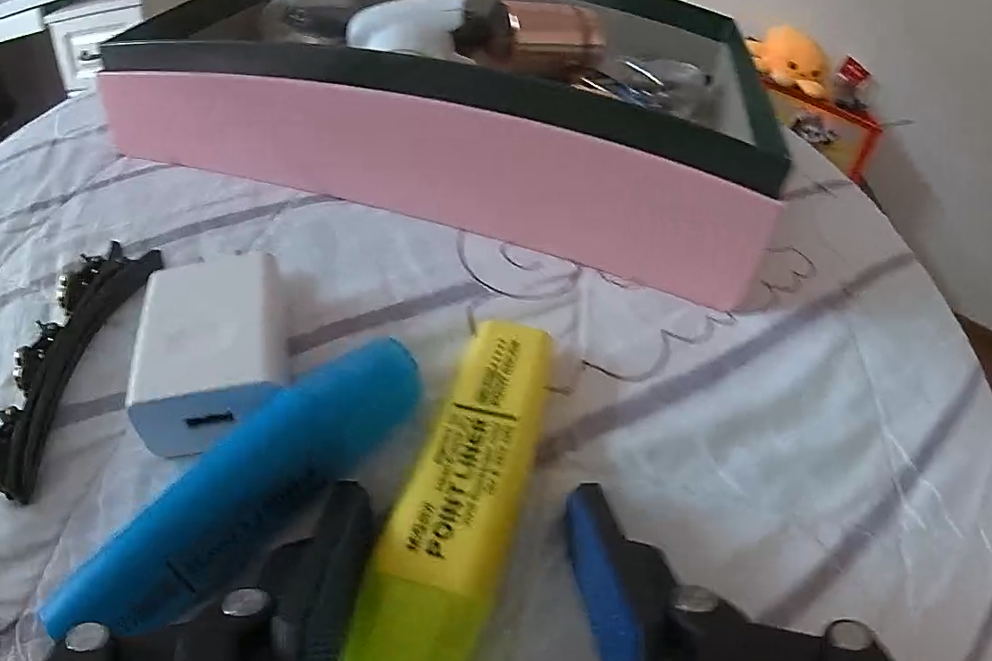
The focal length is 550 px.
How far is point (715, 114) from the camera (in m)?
0.26
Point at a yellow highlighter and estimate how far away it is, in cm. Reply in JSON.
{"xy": [454, 509], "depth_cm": 10.5}
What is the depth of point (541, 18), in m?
0.24
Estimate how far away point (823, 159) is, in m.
0.27
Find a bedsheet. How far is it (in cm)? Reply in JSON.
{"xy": [744, 464], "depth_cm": 13.0}
